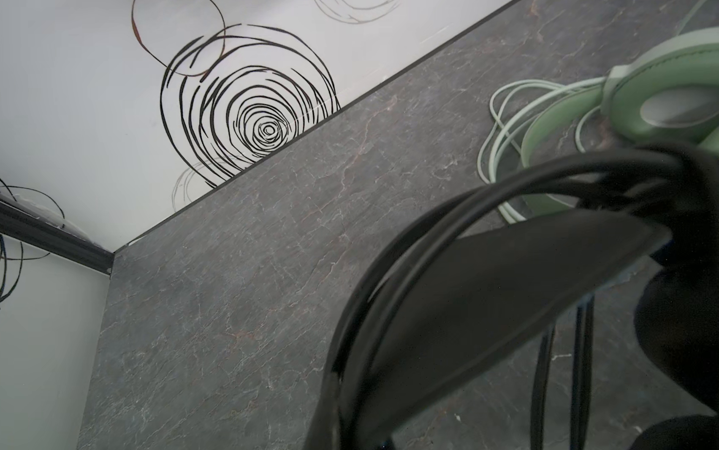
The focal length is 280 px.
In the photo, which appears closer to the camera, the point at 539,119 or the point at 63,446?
the point at 539,119

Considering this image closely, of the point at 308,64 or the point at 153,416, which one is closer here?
the point at 153,416

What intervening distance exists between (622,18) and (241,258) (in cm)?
63.7

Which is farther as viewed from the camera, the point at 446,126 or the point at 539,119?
the point at 446,126

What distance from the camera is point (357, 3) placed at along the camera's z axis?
46.1 centimetres

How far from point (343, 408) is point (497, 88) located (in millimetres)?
471

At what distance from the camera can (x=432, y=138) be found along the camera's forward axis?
419mm

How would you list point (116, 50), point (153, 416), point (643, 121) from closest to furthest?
point (643, 121) < point (153, 416) < point (116, 50)

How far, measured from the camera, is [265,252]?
41.9cm

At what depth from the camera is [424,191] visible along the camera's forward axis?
1.243 feet

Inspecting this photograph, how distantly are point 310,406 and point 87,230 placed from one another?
0.584 metres

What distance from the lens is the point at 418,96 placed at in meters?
0.473

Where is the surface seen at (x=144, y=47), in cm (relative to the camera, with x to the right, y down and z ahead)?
(-31.6, -24.4, 40.2)

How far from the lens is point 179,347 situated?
1.274 feet

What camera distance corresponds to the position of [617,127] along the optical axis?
31.4 cm

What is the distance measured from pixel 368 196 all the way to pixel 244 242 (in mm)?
209

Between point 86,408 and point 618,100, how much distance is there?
2.463ft

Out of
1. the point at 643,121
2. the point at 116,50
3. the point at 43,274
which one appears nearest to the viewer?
the point at 643,121

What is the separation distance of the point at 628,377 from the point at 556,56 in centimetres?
39.3

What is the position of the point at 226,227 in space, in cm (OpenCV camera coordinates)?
(-22.8, 0.3, 47.7)

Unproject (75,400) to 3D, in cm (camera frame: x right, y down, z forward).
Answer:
(-45.8, 26.3, 43.7)

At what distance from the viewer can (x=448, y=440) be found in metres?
0.247

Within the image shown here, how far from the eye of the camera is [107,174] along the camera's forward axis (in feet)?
1.629
